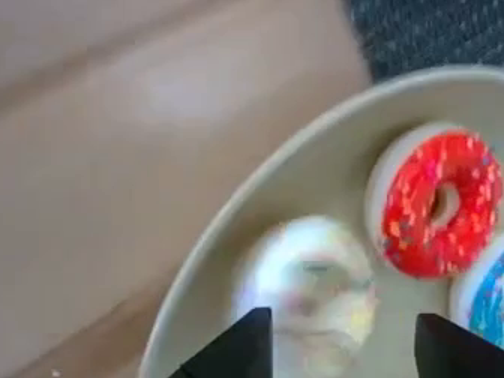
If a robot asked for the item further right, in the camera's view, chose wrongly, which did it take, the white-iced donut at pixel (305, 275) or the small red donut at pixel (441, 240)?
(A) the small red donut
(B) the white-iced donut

B

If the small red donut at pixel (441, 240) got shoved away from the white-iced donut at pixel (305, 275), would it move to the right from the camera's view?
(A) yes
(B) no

A

